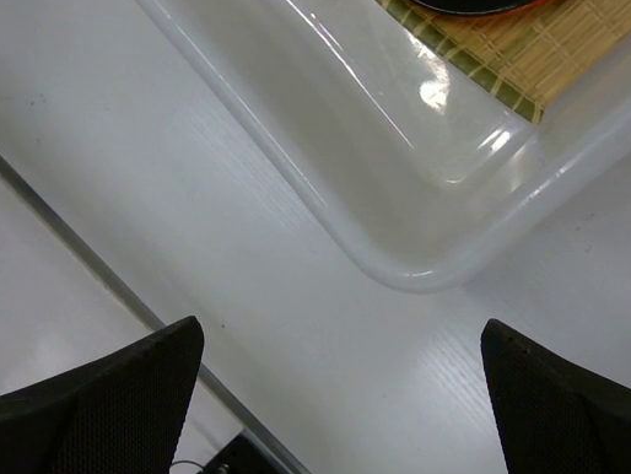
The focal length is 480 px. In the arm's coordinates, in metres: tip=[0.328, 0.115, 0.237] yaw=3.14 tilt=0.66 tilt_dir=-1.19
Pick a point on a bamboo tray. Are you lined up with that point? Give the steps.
Bamboo tray: pixel (570, 44)
Spot straight below the gripper: (401, 258)
Gap right in the image ~ 0.077 m
Gap up in the image ~ 0.109 m
Image right, in the arm's axes = (cos(yaw), sin(yaw)) = (cos(3.14), sin(3.14)) = (-1.000, 0.002)
Image up, in the arm's axes = (-sin(yaw), cos(yaw)) = (-0.002, -1.000)
Move = gap right * image right + gap up * image up = 0.077 * (-1.000, 0.002) + 0.109 * (-0.002, -1.000) = (-0.077, -0.109) m
Target = tip + move = (0.328, 0.115) + (-0.077, -0.109) = (0.251, 0.006) m
Distance to move = sqrt((-0.077)**2 + (-0.109)**2) = 0.133 m
Lined up (within 0.02 m)? 0.133 >= 0.02, so no
